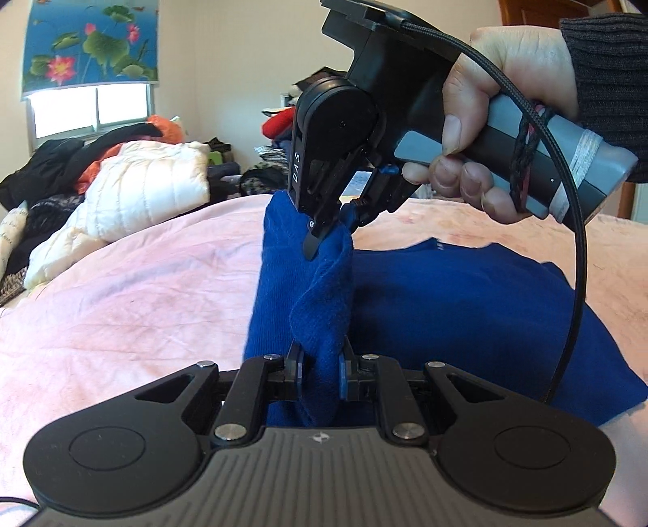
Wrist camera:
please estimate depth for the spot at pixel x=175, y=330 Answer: 0.249 m.
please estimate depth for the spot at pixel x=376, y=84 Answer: 0.124 m.
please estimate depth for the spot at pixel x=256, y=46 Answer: 2.020 m.
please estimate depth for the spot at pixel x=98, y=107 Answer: 1.469 m.
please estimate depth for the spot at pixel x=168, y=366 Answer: 0.205 m.
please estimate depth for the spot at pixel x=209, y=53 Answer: 2.148 m.
